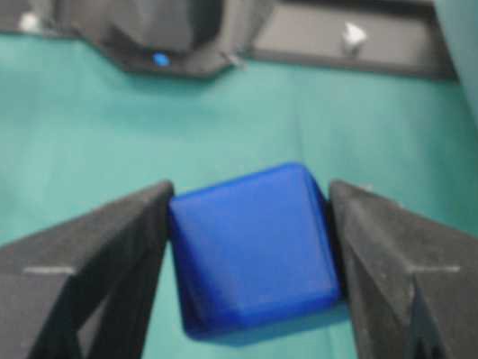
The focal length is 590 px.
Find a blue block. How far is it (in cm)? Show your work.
Position in the image: (254, 250)
Edges: (174, 274), (334, 238)
Span in the image = √((334 − 174)² + (274 − 238)²) = 164 px
Real span ≈ 3.8 cm
Distance from the camera = focal length × real span ÷ span in the image = 590 × 3.8 ÷ 164 = 13.7 cm
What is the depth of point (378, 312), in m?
0.122
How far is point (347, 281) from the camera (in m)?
0.131
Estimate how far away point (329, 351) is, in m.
0.419
